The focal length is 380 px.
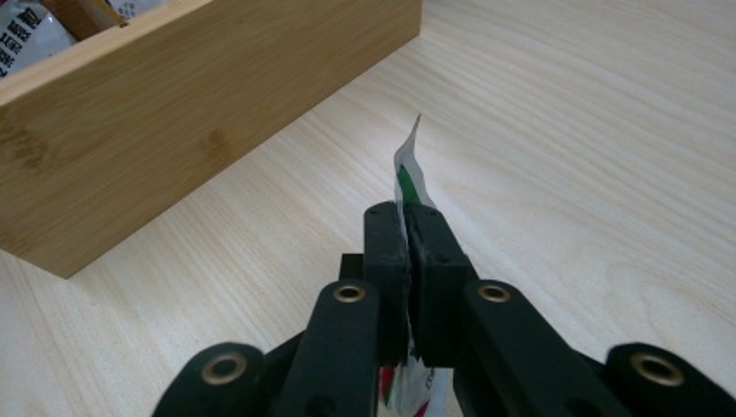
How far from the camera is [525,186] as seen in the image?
0.173 meters

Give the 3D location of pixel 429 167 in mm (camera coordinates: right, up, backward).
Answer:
(30, 20, -181)

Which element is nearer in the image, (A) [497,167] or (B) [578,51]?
(A) [497,167]

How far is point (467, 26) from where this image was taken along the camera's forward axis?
239 mm

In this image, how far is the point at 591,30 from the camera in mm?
232

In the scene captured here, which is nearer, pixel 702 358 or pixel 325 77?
pixel 702 358

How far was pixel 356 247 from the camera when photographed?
0.161 meters

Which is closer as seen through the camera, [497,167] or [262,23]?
[262,23]

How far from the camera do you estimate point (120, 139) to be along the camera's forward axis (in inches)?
5.53

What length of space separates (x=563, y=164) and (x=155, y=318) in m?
0.191

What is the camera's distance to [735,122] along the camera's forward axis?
187mm

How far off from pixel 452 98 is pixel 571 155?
0.068 m

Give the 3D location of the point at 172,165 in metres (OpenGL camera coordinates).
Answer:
(-0.084, 0.019, -0.163)

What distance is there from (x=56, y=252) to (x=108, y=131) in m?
0.056

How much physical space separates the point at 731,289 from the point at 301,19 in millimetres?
206

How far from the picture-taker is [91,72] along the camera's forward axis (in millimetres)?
120

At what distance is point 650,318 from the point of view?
0.140 m

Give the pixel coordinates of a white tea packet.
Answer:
[408, 169]
